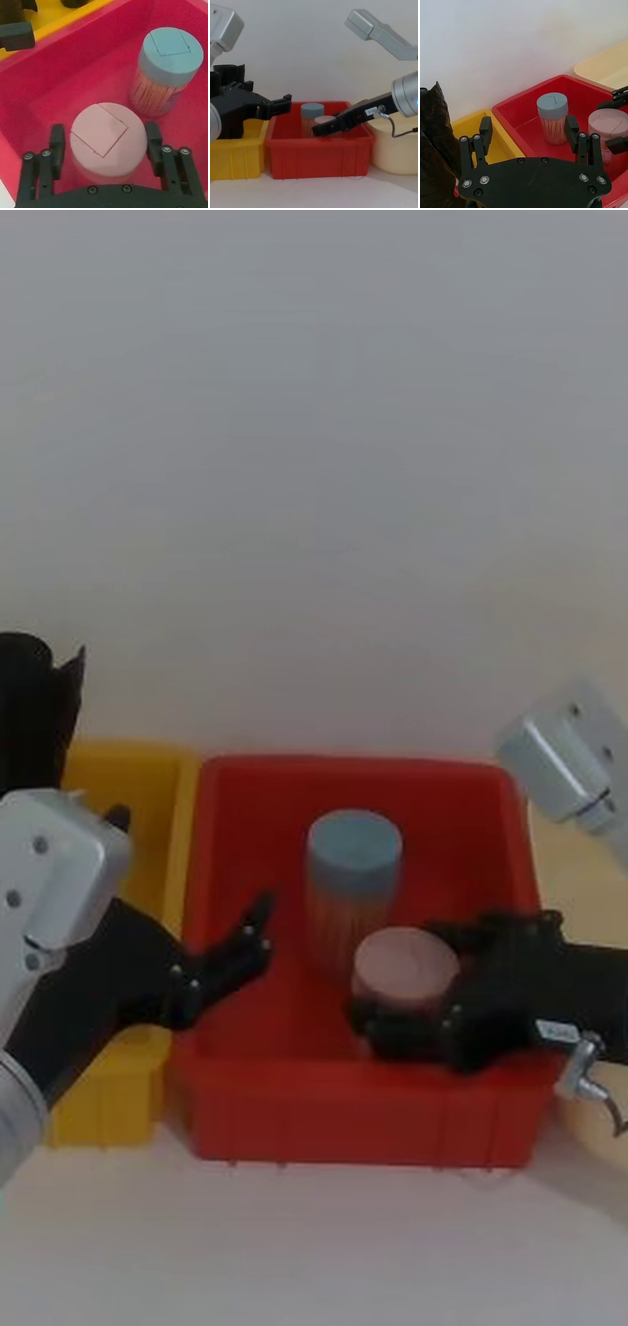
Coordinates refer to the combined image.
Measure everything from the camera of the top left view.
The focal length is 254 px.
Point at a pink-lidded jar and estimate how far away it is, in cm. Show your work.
Pixel: (109, 140)
Opposite edges: (69, 140), (146, 140)
Size in the image = 146 - 69 = 77 px
True size: about 4.3 cm
Depth = focal length * true size / size in the image = 254 * 4.3 / 77 = 14.2 cm
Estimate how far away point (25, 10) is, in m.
0.33
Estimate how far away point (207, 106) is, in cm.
26.0
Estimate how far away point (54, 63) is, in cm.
23.7
